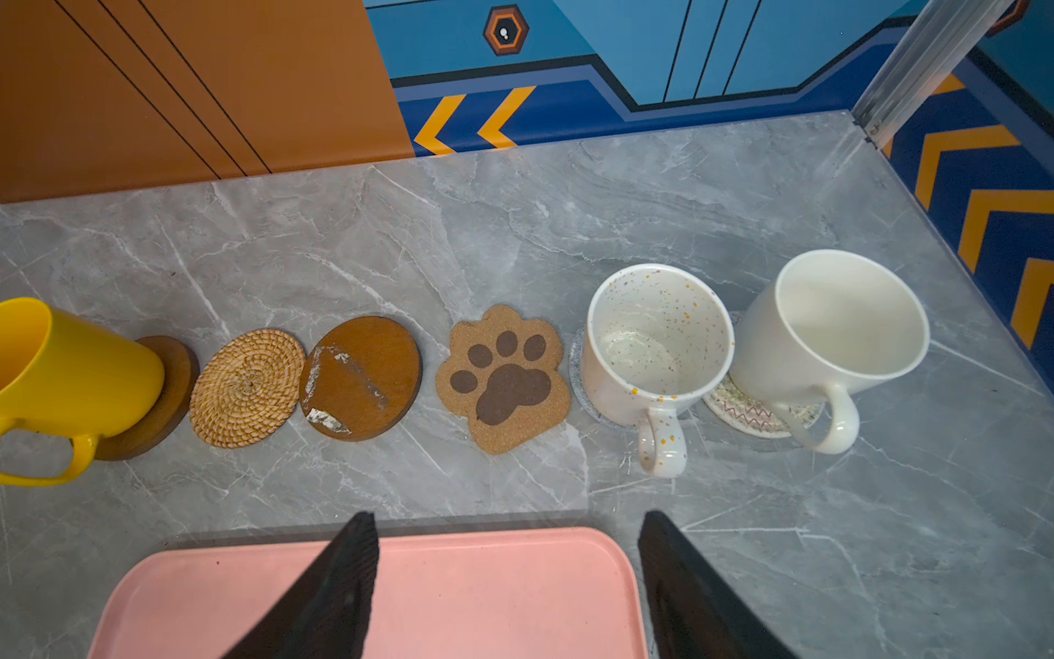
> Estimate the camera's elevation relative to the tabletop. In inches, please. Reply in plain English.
The lens's height over the tabletop is 12.5 inches.
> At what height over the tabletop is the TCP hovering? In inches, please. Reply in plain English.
To bring its tips level with the tabletop, the hand must descend 8.3 inches.
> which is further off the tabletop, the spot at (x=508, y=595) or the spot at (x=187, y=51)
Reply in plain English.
The one that's higher is the spot at (x=187, y=51).
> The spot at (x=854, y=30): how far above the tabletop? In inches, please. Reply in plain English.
Relative to the tabletop, the height of the spot at (x=854, y=30) is 2.7 inches.
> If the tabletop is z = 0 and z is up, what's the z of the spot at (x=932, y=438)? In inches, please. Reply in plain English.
The spot at (x=932, y=438) is 0.0 inches above the tabletop.
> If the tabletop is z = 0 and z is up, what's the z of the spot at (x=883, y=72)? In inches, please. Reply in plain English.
Relative to the tabletop, the height of the spot at (x=883, y=72) is 1.0 inches.
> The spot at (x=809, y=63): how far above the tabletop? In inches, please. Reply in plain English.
Relative to the tabletop, the height of the spot at (x=809, y=63) is 1.6 inches.
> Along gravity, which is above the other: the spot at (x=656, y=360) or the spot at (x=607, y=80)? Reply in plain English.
The one that's higher is the spot at (x=607, y=80).
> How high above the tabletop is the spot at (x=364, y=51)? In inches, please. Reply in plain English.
The spot at (x=364, y=51) is 4.2 inches above the tabletop.
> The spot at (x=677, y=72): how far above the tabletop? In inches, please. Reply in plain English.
Relative to the tabletop, the height of the spot at (x=677, y=72) is 1.9 inches.
